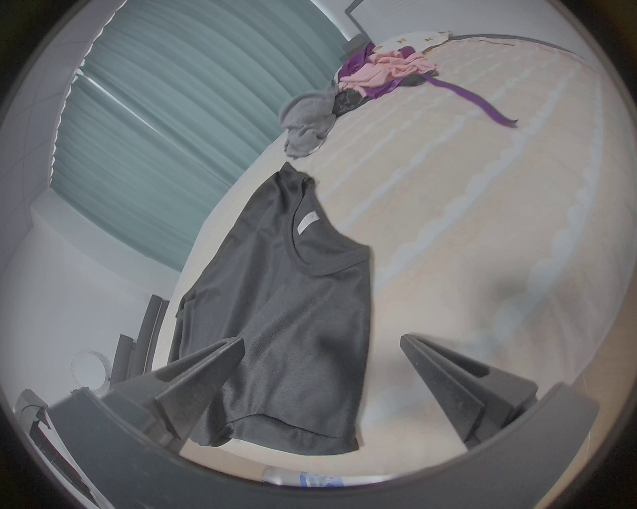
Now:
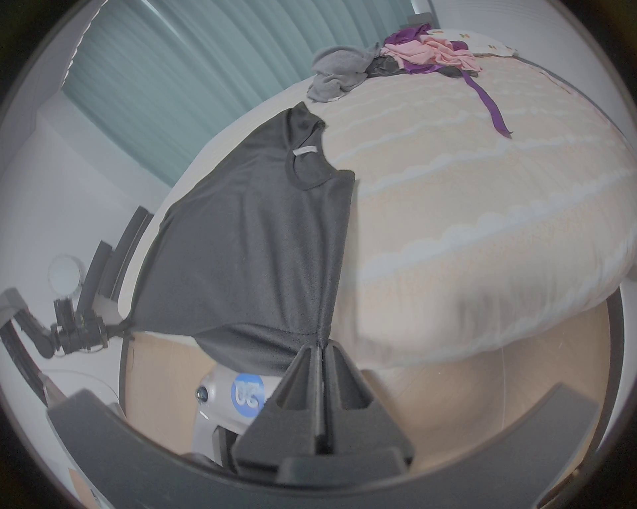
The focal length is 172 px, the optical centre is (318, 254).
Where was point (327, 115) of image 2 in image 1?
[315, 168]
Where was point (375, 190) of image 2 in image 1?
[422, 250]
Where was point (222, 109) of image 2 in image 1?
[209, 187]
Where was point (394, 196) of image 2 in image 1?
[450, 251]
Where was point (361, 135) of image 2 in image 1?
[366, 180]
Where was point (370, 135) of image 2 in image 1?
[377, 178]
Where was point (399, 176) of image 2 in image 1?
[441, 222]
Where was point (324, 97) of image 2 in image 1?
[304, 151]
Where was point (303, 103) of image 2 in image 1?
[287, 163]
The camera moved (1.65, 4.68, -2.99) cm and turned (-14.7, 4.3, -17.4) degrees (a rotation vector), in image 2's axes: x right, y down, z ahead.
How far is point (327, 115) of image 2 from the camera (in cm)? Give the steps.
In image 1: (315, 168)
Lens distortion: too large to triangulate
Depth ≈ 27.6 cm
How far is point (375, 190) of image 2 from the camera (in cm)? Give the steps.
In image 1: (422, 250)
Lens distortion: too large to triangulate
Depth ≈ 14.4 cm
